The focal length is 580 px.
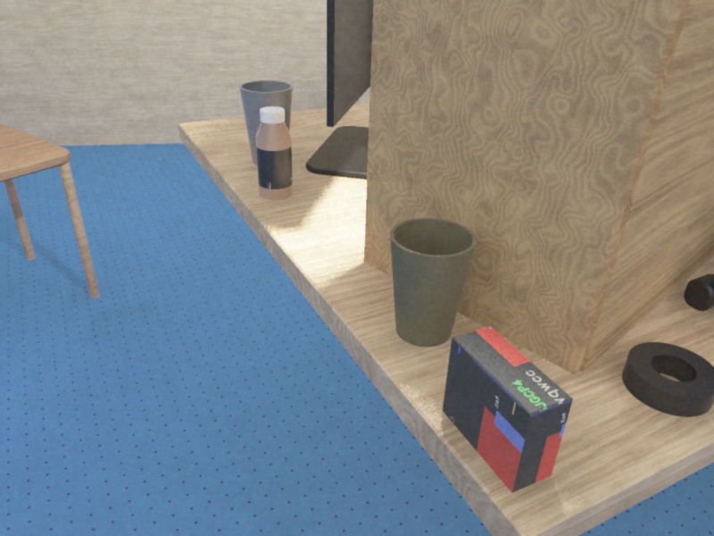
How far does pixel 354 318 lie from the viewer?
0.52 metres

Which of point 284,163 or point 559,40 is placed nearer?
point 559,40

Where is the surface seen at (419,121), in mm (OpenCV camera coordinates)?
(53, -124, 494)

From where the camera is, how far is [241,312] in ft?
5.70

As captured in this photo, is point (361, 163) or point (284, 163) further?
point (361, 163)

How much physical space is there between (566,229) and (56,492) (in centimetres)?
116.8

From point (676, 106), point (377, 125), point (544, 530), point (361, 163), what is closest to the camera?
point (544, 530)

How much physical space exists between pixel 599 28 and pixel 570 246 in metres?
0.15

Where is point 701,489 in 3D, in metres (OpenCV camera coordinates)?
(0.725, 0.465, 1.220)

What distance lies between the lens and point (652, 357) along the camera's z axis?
0.45 metres

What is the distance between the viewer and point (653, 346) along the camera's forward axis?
0.47m

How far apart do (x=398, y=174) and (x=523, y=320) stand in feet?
0.56

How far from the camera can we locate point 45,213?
2.30m

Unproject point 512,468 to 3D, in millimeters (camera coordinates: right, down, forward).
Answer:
(96, 123, 356)

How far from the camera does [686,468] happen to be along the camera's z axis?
0.41m

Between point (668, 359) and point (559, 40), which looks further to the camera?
point (668, 359)

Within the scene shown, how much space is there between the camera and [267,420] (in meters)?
1.36

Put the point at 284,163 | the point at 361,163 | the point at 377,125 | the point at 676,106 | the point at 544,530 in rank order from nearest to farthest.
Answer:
the point at 544,530
the point at 676,106
the point at 377,125
the point at 284,163
the point at 361,163

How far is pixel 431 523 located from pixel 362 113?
806mm

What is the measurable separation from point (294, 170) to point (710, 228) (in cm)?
52.6

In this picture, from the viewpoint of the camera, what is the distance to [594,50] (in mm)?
368

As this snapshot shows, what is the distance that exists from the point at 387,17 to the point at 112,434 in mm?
1164

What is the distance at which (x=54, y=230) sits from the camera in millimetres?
2165
